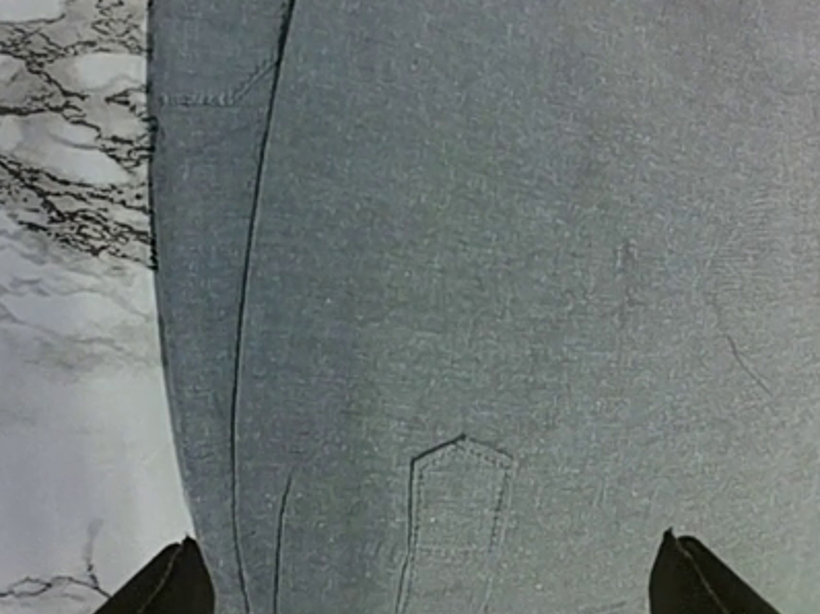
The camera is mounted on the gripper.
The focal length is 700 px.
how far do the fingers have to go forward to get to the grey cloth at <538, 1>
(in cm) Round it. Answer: 15 cm
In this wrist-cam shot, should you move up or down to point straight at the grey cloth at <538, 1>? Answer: up
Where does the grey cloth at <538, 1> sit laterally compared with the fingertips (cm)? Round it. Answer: right 3 cm
